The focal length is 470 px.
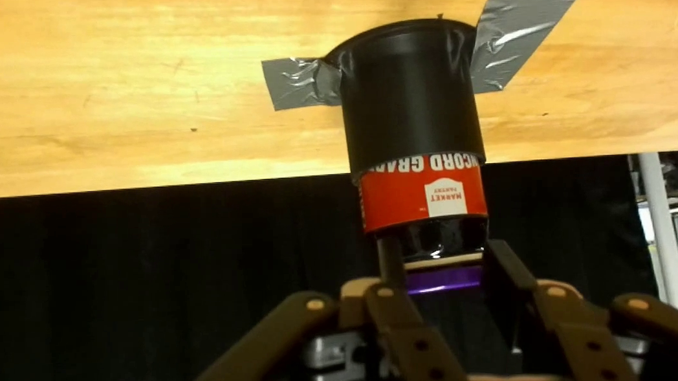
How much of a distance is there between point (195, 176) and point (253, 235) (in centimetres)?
27.6

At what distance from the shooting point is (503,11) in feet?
0.828

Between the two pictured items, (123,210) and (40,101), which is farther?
(123,210)

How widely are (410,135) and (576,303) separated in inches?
5.53

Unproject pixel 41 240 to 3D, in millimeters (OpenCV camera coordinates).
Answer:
(-410, 69, 672)

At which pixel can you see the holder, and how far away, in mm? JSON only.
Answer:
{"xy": [411, 99], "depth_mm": 249}

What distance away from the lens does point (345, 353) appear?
0.117 metres

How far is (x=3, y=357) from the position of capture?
625 millimetres

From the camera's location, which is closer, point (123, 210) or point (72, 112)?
point (72, 112)

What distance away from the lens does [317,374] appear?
116mm

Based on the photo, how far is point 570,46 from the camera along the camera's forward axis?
304 millimetres

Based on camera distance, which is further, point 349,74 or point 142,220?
point 142,220

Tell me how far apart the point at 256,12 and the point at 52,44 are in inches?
3.92

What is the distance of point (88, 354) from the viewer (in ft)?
2.106

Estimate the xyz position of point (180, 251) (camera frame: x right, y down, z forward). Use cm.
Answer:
(-23.1, 9.0, 70.0)

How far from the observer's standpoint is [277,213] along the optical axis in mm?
746

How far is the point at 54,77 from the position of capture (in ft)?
0.876

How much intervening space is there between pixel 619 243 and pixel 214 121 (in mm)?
854
